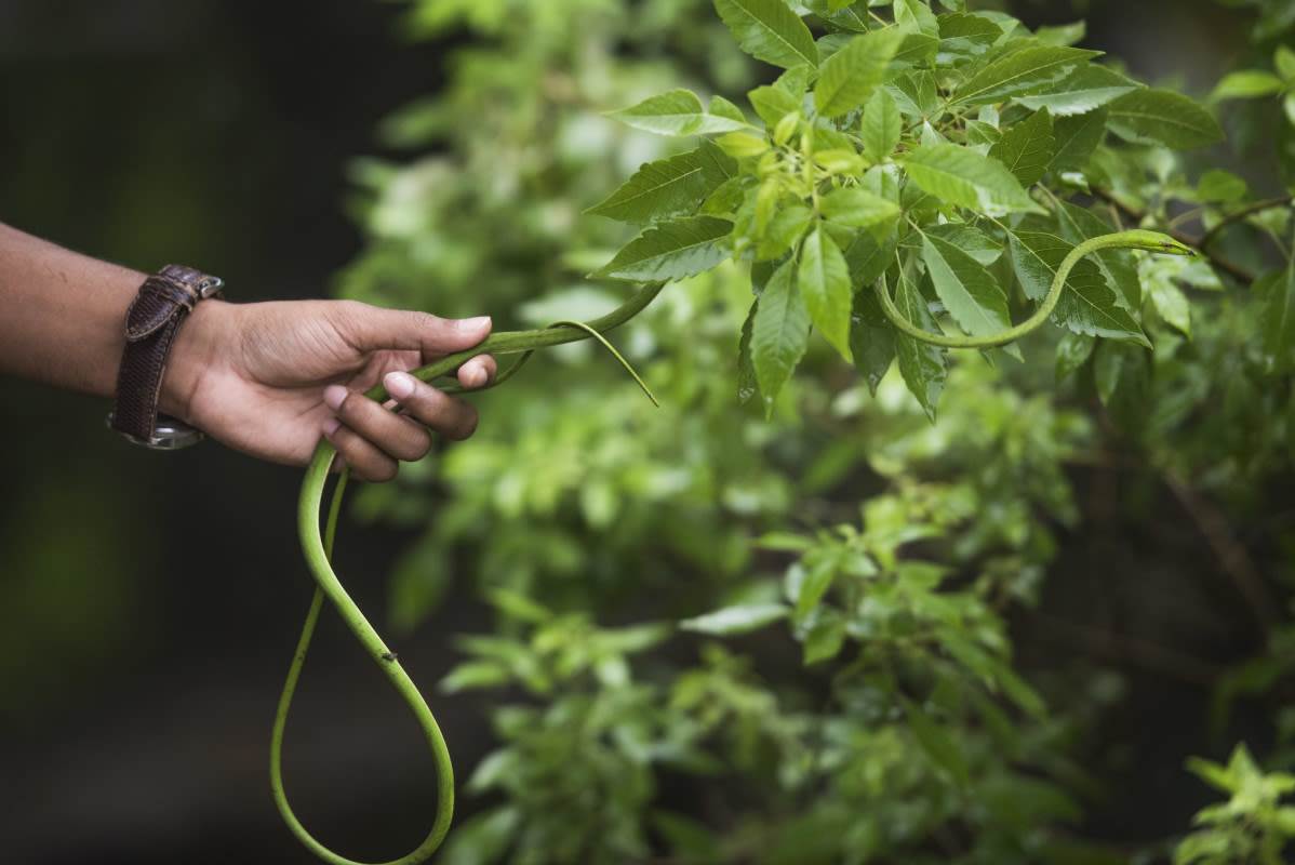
How much is the width of the green vine snake near [1047, 301], in meters? 0.011 metres
Let me check the distance from the green vine snake near [1047, 301] to the wristwatch near [155, 356]. Use meters. 0.406 metres
Which is farther away in this picture, the green vine snake near [1047, 301] or the wristwatch near [155, 356]? The wristwatch
Before I go further, how long is the green leaf near [1020, 74], in meters? 0.056 metres
Camera distance of the green leaf near [1020, 74], in meters? 0.425 metres
